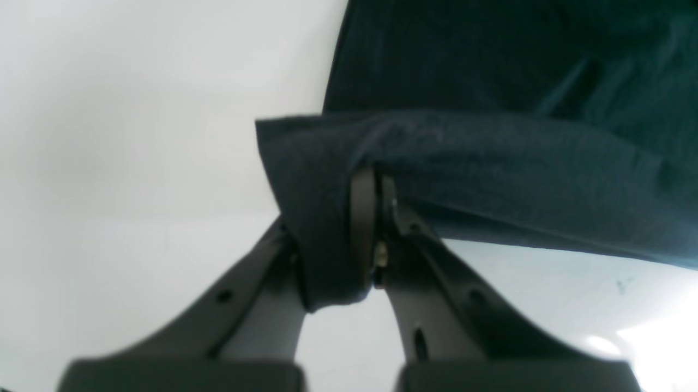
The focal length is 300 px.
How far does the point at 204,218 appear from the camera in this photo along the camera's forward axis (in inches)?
6.40

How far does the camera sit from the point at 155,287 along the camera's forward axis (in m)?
0.163

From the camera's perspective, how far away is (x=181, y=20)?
15.0 cm

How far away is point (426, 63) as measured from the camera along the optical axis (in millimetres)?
148

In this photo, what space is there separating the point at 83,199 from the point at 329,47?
153 mm

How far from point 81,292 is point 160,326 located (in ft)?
0.145

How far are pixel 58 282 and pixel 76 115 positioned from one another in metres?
0.089

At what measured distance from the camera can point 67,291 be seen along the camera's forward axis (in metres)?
0.156

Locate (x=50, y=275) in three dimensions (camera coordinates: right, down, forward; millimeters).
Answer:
(-161, 40, 154)

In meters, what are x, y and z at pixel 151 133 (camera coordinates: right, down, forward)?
(-0.106, -0.034, 0.154)

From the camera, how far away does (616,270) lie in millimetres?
210

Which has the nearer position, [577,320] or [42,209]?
[42,209]

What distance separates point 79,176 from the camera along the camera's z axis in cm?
15.1

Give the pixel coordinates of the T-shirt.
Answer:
(490,164)

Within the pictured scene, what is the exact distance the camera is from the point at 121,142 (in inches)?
5.99

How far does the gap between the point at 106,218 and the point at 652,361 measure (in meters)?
0.384
